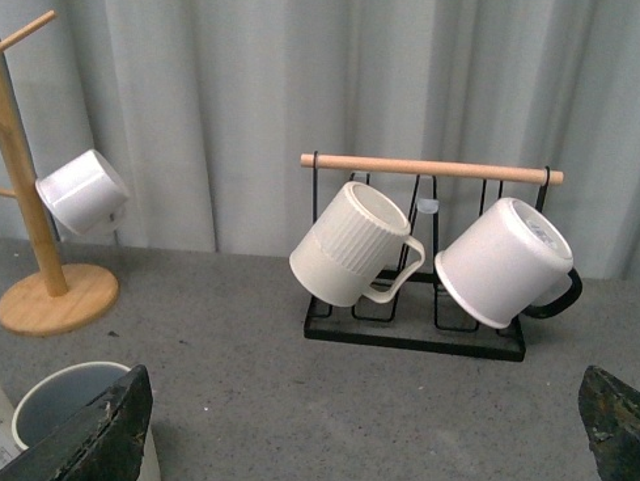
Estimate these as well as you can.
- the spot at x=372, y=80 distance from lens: 23.3 inches
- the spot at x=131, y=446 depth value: 3.4 inches
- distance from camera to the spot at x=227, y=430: 17.3 inches
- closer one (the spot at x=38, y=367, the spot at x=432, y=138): the spot at x=38, y=367
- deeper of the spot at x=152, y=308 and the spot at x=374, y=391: the spot at x=152, y=308
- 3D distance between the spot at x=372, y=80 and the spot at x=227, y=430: 15.7 inches
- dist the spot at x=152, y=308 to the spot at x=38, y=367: 5.2 inches
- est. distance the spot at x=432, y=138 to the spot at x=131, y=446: 22.1 inches
